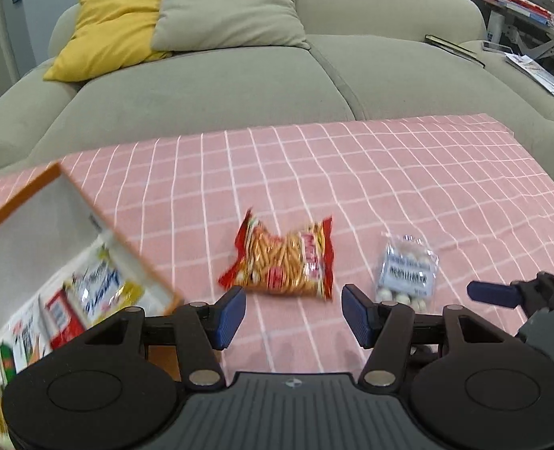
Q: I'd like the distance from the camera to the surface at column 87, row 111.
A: Roughly 55.1 cm
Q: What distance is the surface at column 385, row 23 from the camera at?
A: Roughly 93.2 cm
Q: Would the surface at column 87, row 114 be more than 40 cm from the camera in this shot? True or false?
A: True
